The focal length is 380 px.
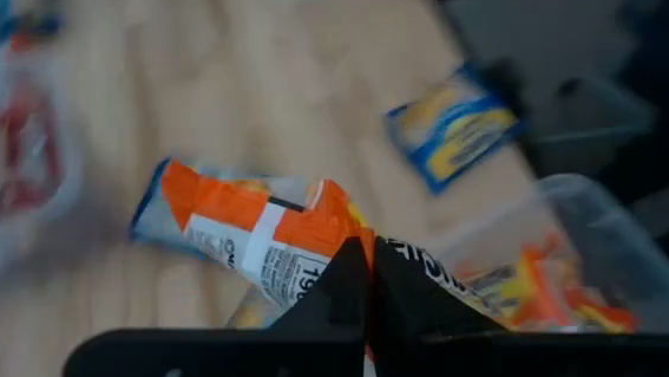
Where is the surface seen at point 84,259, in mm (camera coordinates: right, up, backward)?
(-291, -82, -439)

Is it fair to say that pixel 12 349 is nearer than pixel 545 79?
Yes

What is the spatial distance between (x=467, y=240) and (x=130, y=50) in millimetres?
559

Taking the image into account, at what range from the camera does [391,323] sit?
0.074 metres

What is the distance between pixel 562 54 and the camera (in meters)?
1.753

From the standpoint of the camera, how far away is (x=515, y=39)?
180.0cm

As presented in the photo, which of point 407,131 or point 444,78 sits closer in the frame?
point 407,131

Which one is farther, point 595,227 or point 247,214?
point 595,227

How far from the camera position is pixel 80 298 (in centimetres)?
42.0

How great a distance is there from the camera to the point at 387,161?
49.8 cm

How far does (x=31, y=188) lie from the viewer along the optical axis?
0.342 meters

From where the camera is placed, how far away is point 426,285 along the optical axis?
2.96 inches

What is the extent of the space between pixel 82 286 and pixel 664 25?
138.0cm

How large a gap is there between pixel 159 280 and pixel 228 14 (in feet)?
1.404

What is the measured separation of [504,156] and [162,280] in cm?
44.9

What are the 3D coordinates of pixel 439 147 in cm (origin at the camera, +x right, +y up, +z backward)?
(13.1, 5.1, -47.8)

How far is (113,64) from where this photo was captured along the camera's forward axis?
570 mm

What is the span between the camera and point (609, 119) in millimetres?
1587

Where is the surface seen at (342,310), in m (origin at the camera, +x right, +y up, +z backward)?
(0.001, -0.021, -0.065)

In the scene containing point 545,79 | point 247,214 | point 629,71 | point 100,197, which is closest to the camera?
point 247,214

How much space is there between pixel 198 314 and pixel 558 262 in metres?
0.366

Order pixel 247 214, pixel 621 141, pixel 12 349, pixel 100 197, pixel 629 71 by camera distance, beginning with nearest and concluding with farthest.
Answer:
pixel 247 214, pixel 12 349, pixel 100 197, pixel 629 71, pixel 621 141

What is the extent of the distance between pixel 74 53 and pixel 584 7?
7.240 ft
